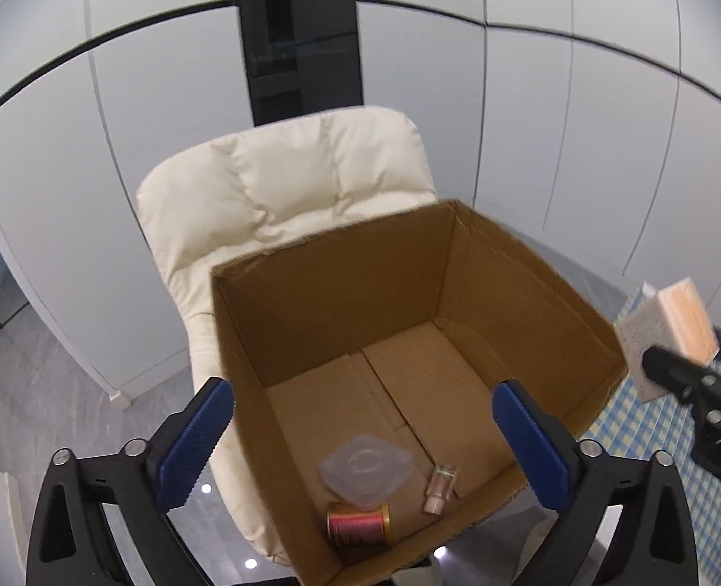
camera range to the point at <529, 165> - 121.2 centimeters
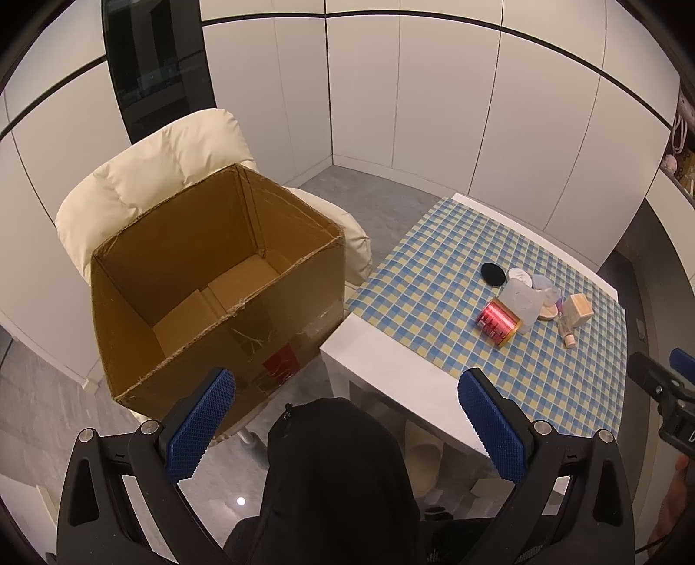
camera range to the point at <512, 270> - 45.0 centimeters
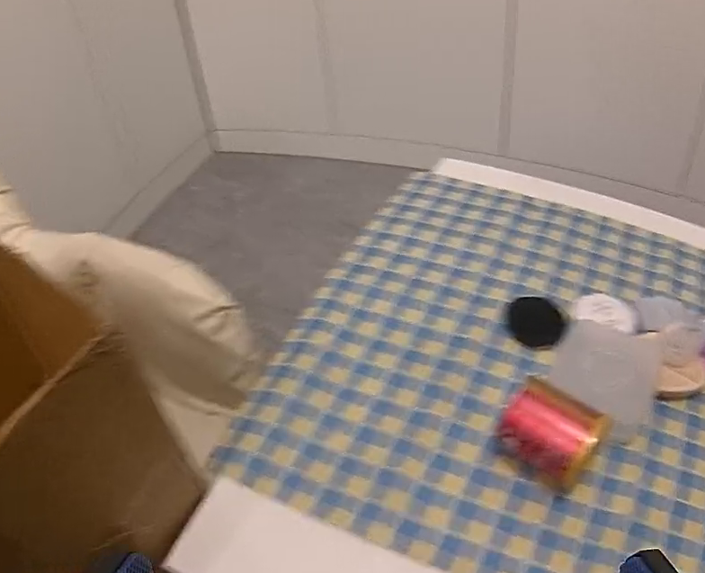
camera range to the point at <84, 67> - 114.9 centimeters
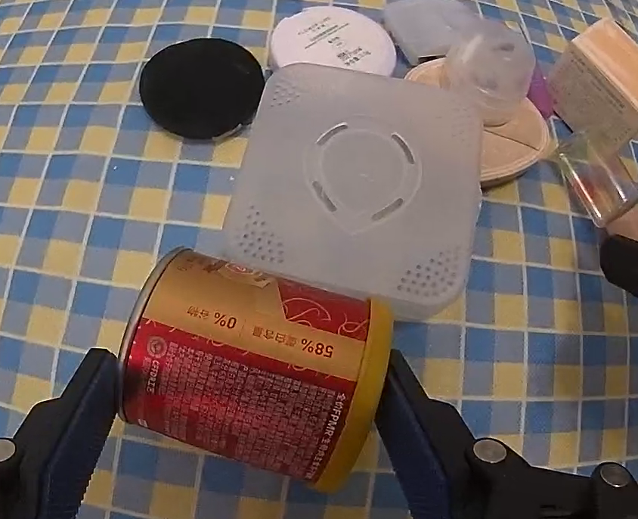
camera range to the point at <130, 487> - 13.6 centimeters
